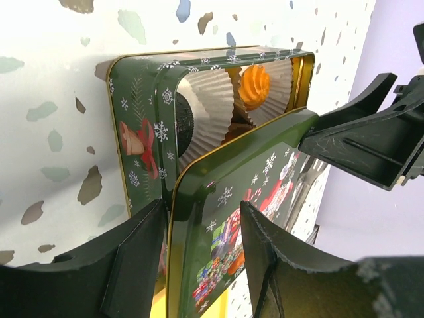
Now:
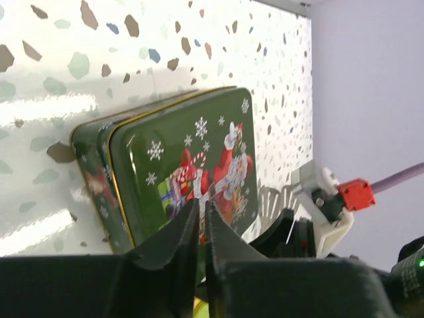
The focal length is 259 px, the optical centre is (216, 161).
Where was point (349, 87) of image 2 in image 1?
[412, 40]
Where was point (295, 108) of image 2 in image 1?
[346, 53]
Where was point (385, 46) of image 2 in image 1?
out of view
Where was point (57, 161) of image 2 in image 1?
[63, 3]
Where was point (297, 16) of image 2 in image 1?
out of view
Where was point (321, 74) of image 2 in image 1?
[381, 19]
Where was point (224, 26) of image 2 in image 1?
out of view
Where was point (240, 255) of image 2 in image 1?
on the gripper
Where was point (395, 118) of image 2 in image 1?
out of view
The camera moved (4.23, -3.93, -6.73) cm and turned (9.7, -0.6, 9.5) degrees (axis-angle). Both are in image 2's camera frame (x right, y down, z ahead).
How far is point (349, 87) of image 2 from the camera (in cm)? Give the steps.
Match in image 1: (412, 40)
Lens distortion: small
Without the rotation = (412, 40) rotated by (-9.7, 0.6, -9.5) degrees = (385, 61)
Parallax in x = 385 − 349 = 36 px
Pixels from centre = 385 − 216 = 169 px
Depth = (focal length × move right − pixels from centre × move ahead) ÷ parallax = (259 × 4.23 − 169 × (-6.73)) ÷ 36 = (1095.57 − (-1137.37)) ÷ 36 = 2232.94 ÷ 36 = 62.0 cm
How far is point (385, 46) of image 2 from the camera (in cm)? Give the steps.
Match in image 1: out of view, so can't triangulate
Depth by eye ≈ 56.3 cm
